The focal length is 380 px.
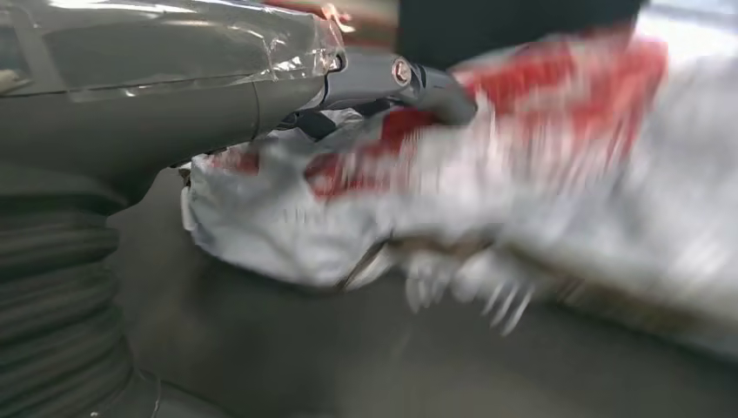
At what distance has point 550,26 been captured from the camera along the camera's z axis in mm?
245

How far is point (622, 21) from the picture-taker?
23.1 centimetres

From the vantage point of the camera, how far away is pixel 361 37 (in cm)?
36.2
